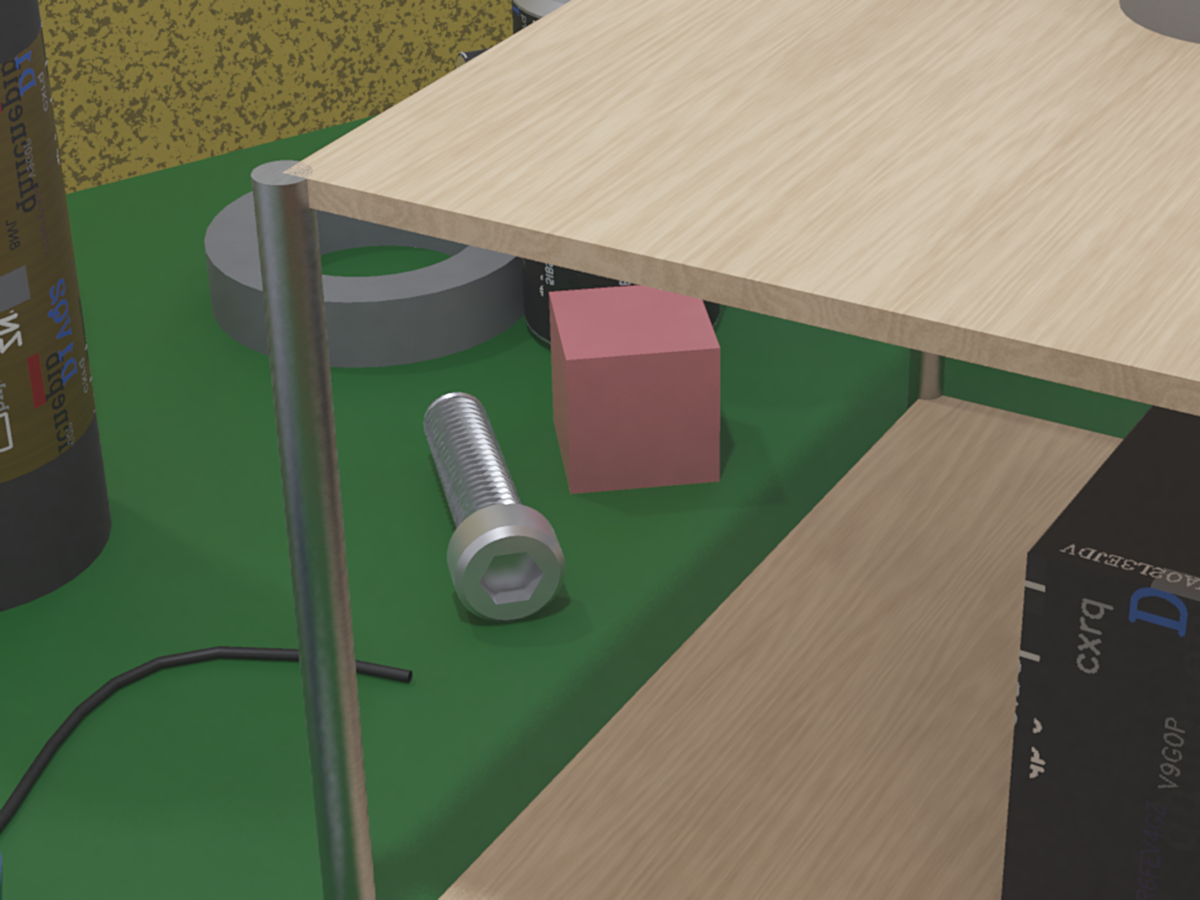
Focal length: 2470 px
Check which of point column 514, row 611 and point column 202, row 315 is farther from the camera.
point column 202, row 315
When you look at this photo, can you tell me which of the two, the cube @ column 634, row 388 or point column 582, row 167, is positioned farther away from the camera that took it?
the cube @ column 634, row 388
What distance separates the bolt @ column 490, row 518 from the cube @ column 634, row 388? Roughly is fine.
3 inches
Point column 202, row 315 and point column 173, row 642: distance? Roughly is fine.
8 inches
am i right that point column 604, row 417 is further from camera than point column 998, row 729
yes
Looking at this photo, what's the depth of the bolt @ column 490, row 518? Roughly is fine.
26 inches
